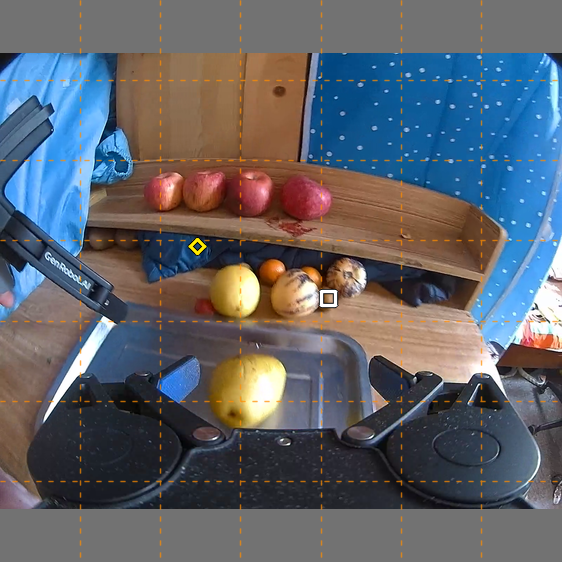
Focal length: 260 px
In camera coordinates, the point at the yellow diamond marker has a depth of thirteen inches.
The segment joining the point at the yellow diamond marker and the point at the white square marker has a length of seven inches.
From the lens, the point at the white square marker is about twelve inches away.
